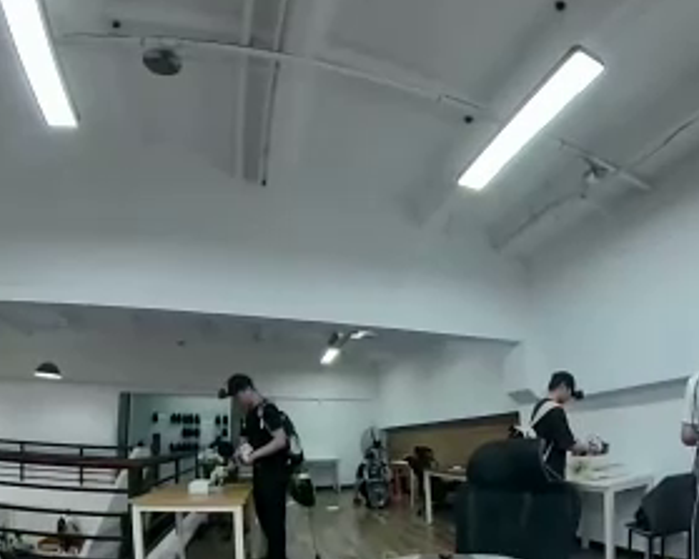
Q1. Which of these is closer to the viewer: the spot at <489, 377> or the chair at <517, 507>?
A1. The chair at <517, 507> is in front.

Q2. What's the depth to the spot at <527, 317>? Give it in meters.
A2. I'd estimate 3.745 m.

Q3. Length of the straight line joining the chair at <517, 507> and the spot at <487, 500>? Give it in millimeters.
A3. Straight line: 132 mm.

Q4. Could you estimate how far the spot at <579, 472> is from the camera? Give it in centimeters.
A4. Looks like 241.6 cm.

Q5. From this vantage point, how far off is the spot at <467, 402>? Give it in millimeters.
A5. 4908 mm.

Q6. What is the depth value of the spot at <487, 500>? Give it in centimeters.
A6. Its depth is about 109.3 cm.

